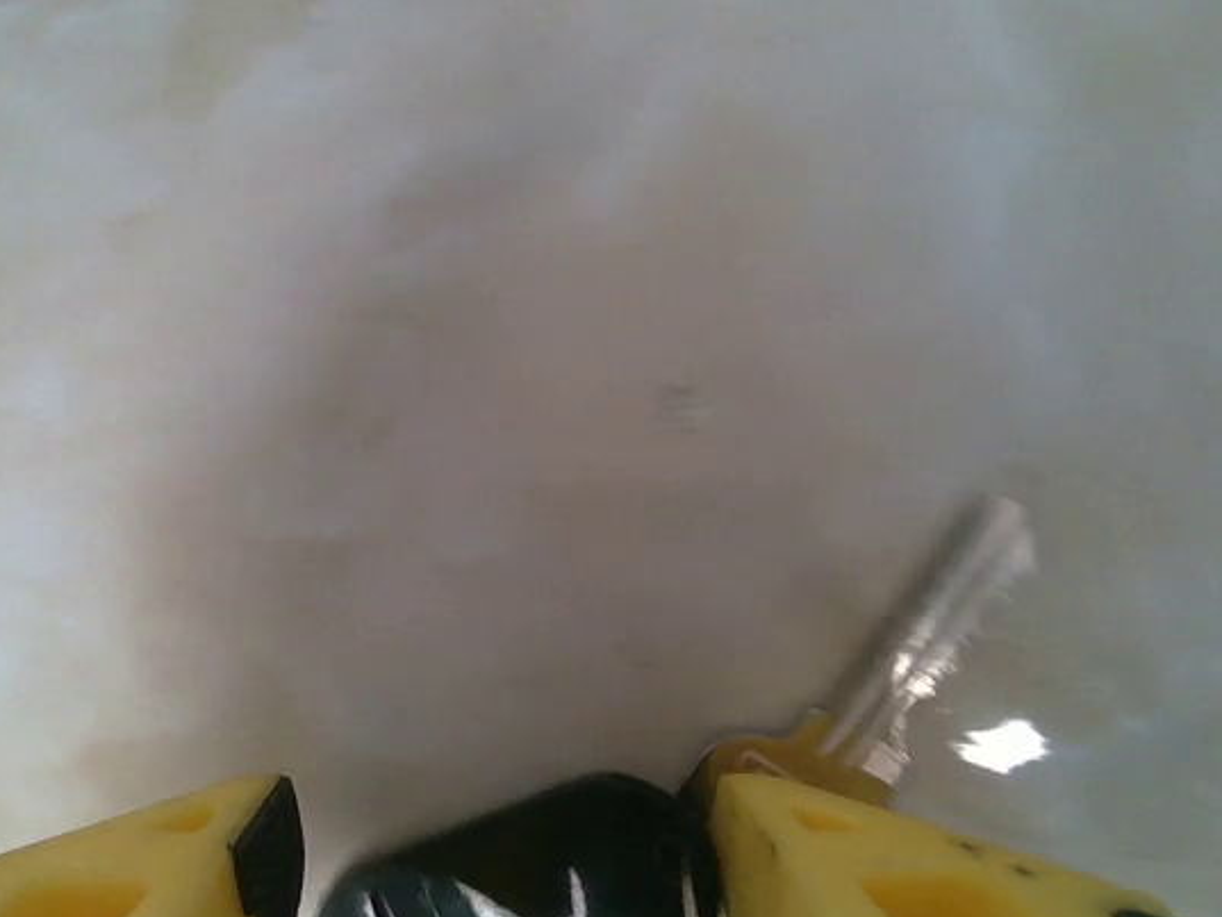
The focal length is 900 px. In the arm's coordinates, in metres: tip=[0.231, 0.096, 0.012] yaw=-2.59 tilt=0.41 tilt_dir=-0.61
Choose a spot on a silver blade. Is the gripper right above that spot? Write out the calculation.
Silver blade: pixel (936, 615)
Spot straight below the gripper: (508, 810)
Offset right in the picture ≈ 0.043 m
Offset up in the picture ≈ 0.022 m
Picture right, in the arm's axes = (cos(yaw), sin(yaw)) = (cos(-2.59), sin(-2.59)) = (-0.852, -0.524)
Picture up, in the arm's axes = (-sin(yaw), cos(yaw)) = (0.524, -0.852)
Move = offset right × picture right + offset up × picture up = 0.043 × (-0.852, -0.524) + 0.022 × (0.524, -0.852) = (-0.025, -0.041) m
Goal = tip + move = (0.231, 0.096) + (-0.025, -0.041) = (0.206, 0.055) m
Distance to move = √((-0.025)² + (-0.041)²) = 0.048 m
Lined up (within 0.02 m)? 0.048 ≥ 0.02, so no
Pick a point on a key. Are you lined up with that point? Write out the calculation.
Key: pixel (913, 658)
Spot straight below the gripper: (508, 810)
Offset right in the picture ≈ 0.042 m
Offset up in the picture ≈ 0.018 m
Picture right, in the arm's axes = (cos(yaw), sin(yaw)) = (cos(-2.59), sin(-2.59)) = (-0.852, -0.524)
Picture up, in the arm's axes = (-sin(yaw), cos(yaw)) = (0.524, -0.852)
Move = offset right × picture right + offset up × picture up = 0.042 × (-0.852, -0.524) + 0.018 × (0.524, -0.852) = (-0.026, -0.037) m
Goal = tip + move = (0.231, 0.096) + (-0.026, -0.037) = (0.205, 0.059) m
Distance to move = √((-0.026)² + (-0.037)²) = 0.045 m
Lined up (within 0.02 m)? 0.045 ≥ 0.02, so no
